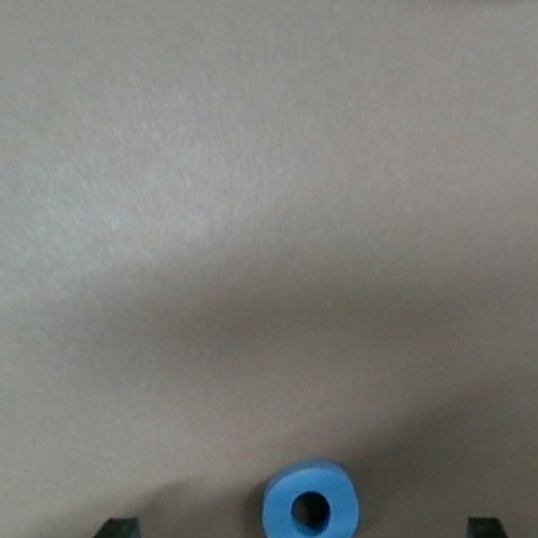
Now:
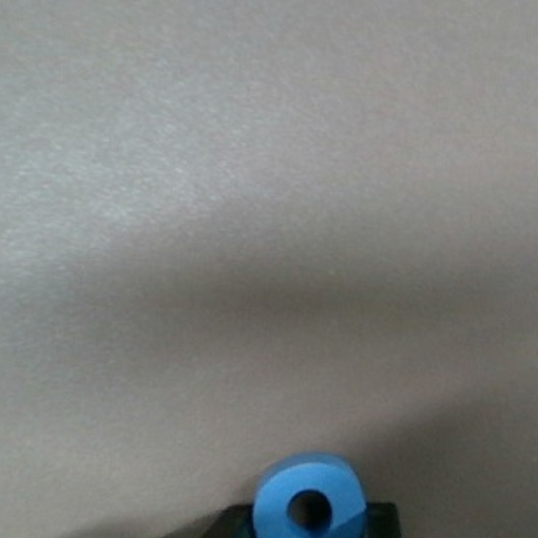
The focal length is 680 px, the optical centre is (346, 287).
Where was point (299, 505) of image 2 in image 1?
[301, 505]
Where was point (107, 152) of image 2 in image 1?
[136, 206]
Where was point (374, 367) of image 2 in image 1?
[367, 384]
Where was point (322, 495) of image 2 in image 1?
[320, 496]
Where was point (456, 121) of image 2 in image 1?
[433, 171]
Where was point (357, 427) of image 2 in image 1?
[353, 435]
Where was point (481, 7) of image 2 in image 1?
[452, 74]
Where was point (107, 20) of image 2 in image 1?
[135, 95]
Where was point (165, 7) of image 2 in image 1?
[183, 83]
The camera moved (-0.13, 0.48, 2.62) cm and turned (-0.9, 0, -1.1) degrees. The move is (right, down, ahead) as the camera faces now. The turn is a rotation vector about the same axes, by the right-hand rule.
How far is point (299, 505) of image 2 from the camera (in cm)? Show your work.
Same point in image 1: (301, 505)
Lens distortion: small
With the camera's turn undone = (301, 505) rotated by (0.9, 0, 1.1) degrees = (297, 492)
Parallax in y = 492 - 505 = -13 px
Pixels from centre = 492 - 287 = 205 px
Depth = (focal length * move down - pixels from centre * move ahead) / parallax = (680 * 0.48 - 205 * 2.62) / (-13) = (326.4 - 537.1) / (-13) = -210.7 / (-13) = 16.2 cm
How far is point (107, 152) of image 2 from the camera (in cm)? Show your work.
Same point in image 1: (136, 206)
Lens distortion: small
With the camera's turn undone = (136, 206) rotated by (0.9, 0, 1.1) degrees = (137, 191)
Parallax in y = 191 - 152 = 39 px
Pixels from centre = 191 - 287 = -96 px
Depth = (focal length * move down - pixels from centre * move ahead) / parallax = (680 * 0.48 - (-96) * 2.62) / 39 = (326.4 - (-251.52)) / 39 = 577.92 / 39 = 14.8 cm
